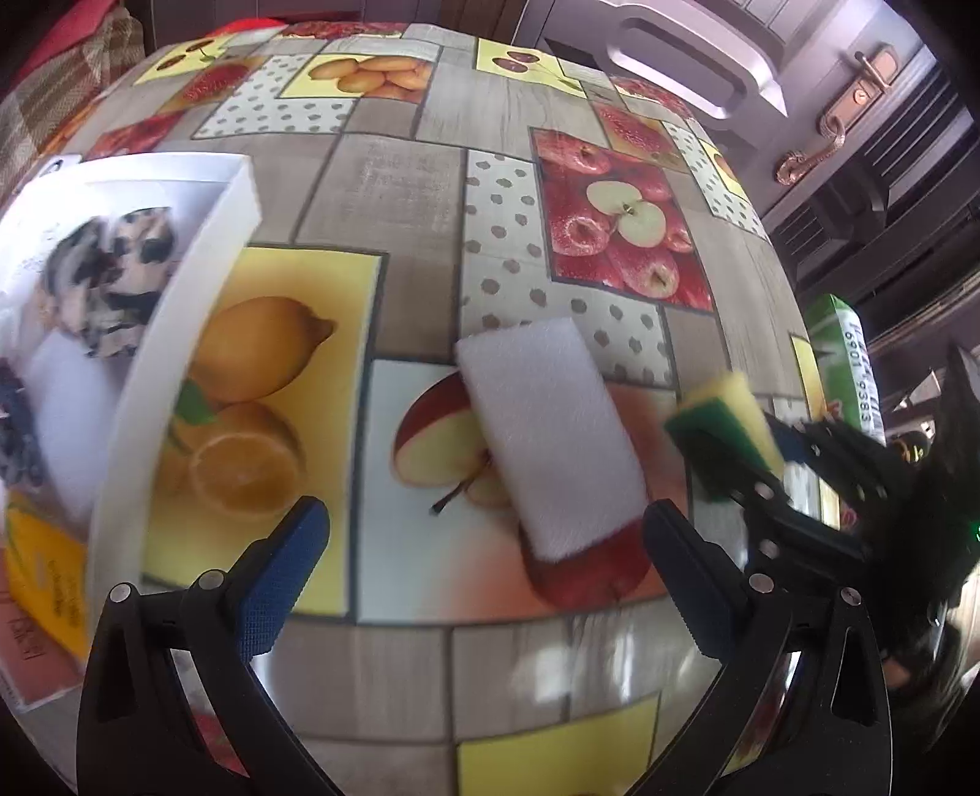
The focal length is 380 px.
length the white foam block please
A rough figure will do.
About 9 centimeters.
Tell me the distance between the camera and the yellow-green sponge. A rough figure will do.
About 14 centimeters.
From this vantage point, how far off is the white foam block? A rough figure will do.
About 13 centimeters.
Say how far the white foam block at pixel (563, 454) is from the yellow-green sponge at pixel (723, 407). A rough figure will do.
About 8 centimeters.
